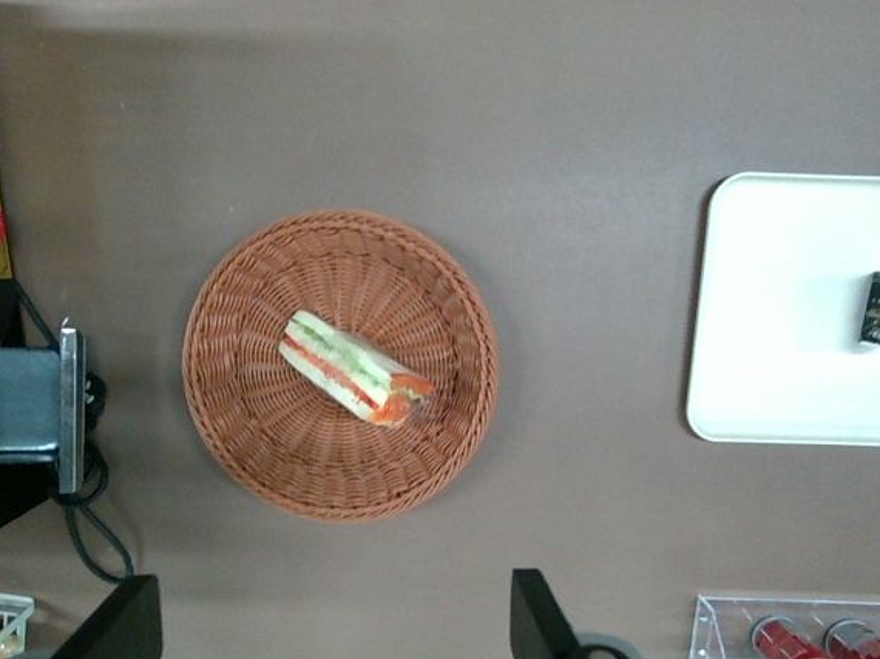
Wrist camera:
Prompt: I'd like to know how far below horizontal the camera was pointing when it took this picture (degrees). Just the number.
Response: 84

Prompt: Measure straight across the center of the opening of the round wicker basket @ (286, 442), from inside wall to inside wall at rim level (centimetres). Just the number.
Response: 28

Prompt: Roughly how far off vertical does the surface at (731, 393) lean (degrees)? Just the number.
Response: 90

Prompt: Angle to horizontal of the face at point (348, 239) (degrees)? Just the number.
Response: 61

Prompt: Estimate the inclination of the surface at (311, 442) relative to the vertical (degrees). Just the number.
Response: 89

